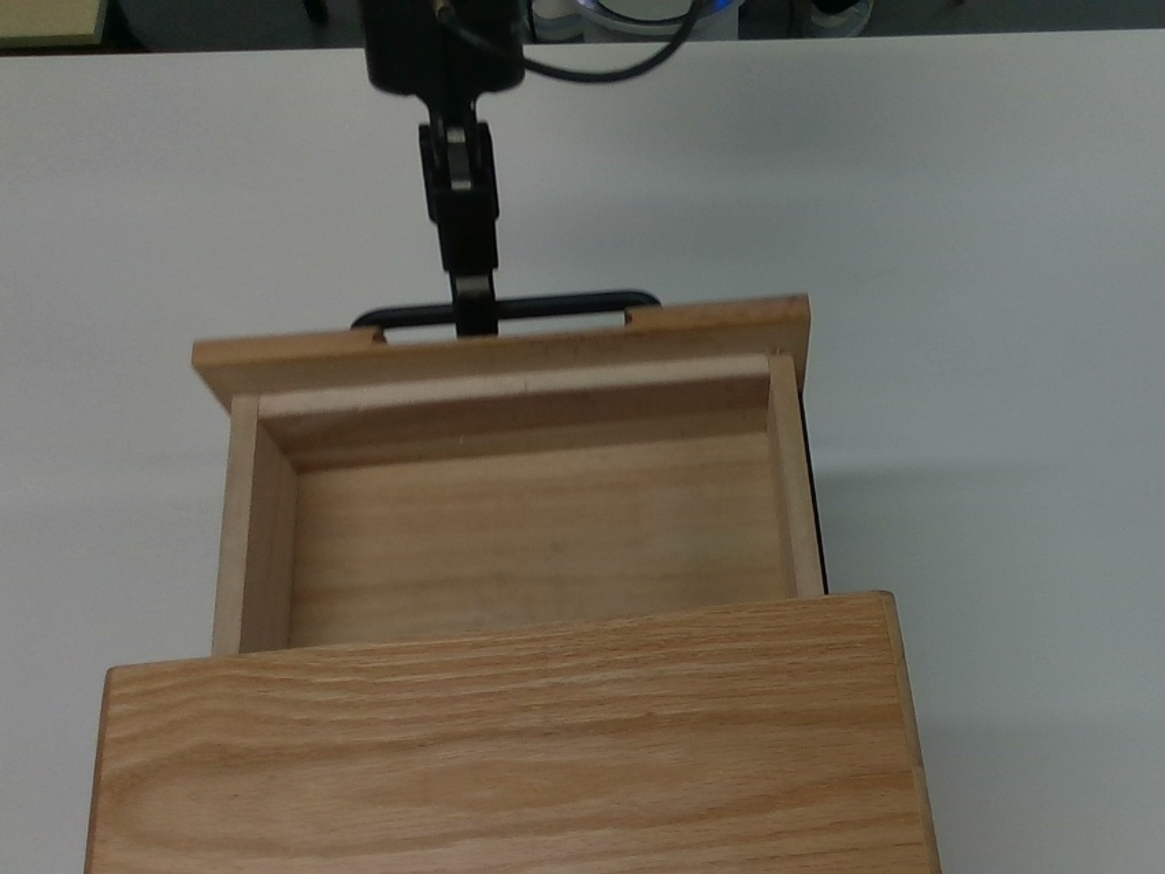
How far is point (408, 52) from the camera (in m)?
0.558
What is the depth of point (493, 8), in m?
0.562
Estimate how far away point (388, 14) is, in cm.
55.3
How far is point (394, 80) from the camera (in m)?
0.567
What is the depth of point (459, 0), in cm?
55.1
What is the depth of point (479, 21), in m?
0.560
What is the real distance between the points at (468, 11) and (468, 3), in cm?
0.3
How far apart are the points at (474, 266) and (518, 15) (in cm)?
12.0
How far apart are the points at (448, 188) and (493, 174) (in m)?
0.049
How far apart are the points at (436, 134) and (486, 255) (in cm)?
6.1
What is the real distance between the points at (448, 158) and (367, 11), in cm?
7.3
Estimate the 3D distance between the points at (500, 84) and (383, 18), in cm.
5.8
